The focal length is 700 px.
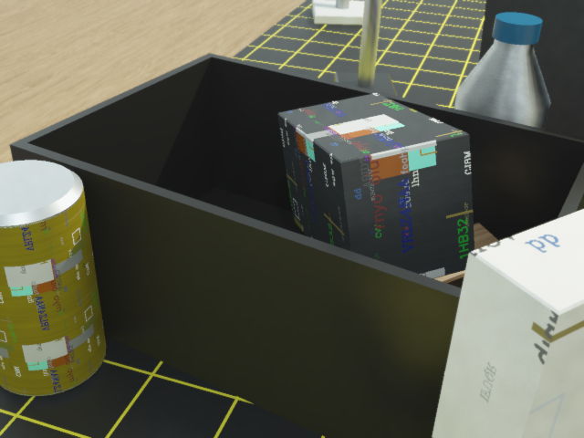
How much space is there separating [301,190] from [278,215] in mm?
132

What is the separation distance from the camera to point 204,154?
579 millimetres

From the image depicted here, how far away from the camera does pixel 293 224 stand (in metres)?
0.562

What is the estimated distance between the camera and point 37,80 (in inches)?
122.80

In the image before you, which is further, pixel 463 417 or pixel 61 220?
pixel 61 220

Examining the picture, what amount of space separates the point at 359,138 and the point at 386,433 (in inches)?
6.11

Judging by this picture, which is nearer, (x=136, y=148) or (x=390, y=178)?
(x=390, y=178)

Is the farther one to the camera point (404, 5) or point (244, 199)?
point (404, 5)

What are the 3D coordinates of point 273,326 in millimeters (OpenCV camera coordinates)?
(-10, 56, 363)

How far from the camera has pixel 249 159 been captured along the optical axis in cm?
57.5

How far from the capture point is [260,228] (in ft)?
1.107

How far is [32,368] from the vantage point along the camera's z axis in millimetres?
384

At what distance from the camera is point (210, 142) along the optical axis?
0.582 metres

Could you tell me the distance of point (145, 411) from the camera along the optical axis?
0.393 metres

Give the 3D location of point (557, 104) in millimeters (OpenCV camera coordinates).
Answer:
(213, -92, 561)

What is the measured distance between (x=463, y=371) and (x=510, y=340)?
0.031 metres

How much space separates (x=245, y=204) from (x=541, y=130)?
24.6 centimetres
